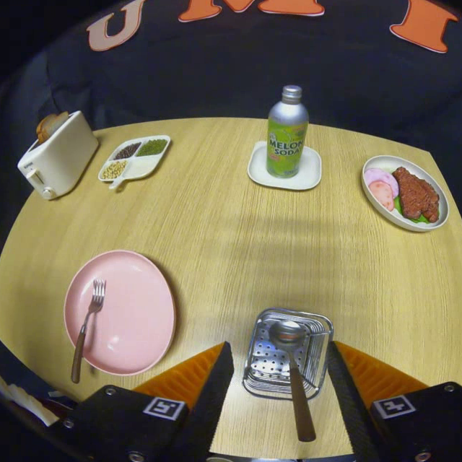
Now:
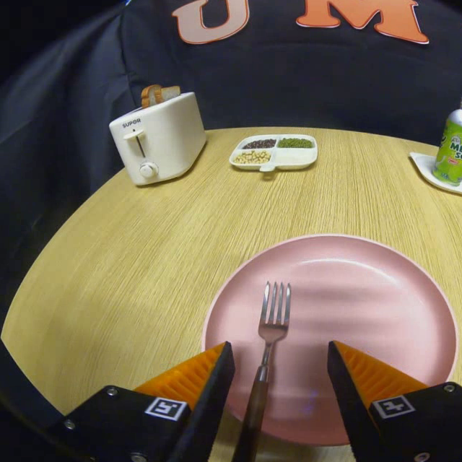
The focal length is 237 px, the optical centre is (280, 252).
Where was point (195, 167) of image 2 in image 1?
[82, 178]
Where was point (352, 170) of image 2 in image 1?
[186, 171]
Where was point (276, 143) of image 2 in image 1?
[138, 149]
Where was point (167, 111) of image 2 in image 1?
[49, 149]
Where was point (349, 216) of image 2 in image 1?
[155, 225]
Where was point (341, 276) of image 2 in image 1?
[129, 277]
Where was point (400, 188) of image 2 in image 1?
[216, 189]
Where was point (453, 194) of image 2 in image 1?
[278, 189]
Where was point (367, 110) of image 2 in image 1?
[247, 91]
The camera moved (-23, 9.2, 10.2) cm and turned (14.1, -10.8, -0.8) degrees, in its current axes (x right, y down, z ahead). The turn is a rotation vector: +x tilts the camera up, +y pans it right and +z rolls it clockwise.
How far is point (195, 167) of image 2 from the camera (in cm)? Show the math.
In image 1: (82, 178)
Lens distortion: too large to triangulate
Depth ~ 43.0 cm
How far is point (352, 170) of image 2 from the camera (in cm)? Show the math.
In image 1: (186, 171)
Lens distortion: too large to triangulate
Depth ~ 38.4 cm
